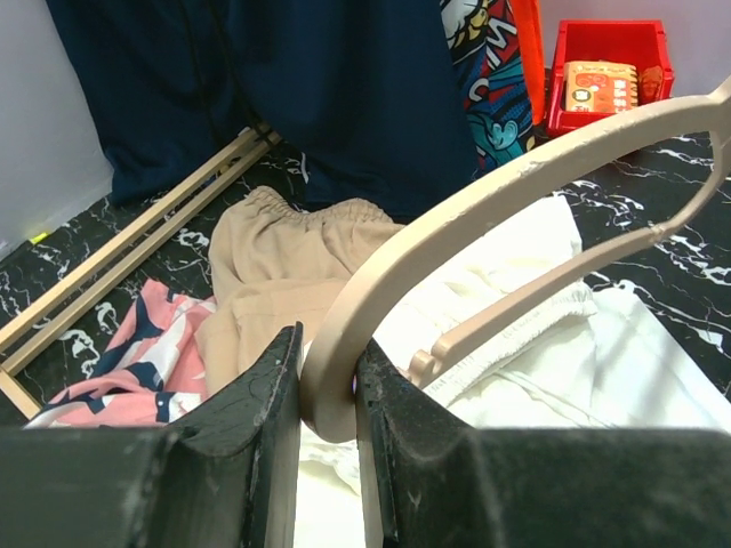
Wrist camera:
What is the distance between point (191, 526) and point (250, 346), measured point to point (cm)? A rough figure will do. -> My estimate is 37 centimetres.
Which sits further from the lens, point (548, 370) or point (449, 160)? -> Point (449, 160) sits farther back.
Camera-wise, point (478, 355) or point (339, 104), which is closer? -> That would be point (478, 355).
the depth at point (250, 346) (cm)? A rough figure will do. -> About 40 centimetres.
Check: point (515, 194) nearer than 7 centimetres to camera? Yes or no? -> no
Please estimate how far point (548, 370) lies from point (515, 194). Report lengths in cm. A rough figure will do. -> 30 centimetres or so.
What's the camera depth reading for point (191, 526) (cm)? A rough figure will do. -> I'd say 4 centimetres.
How far would I have to move to get from point (449, 160) to point (478, 355) in a straight line (cm)? A rough figure will do. -> About 23 centimetres.
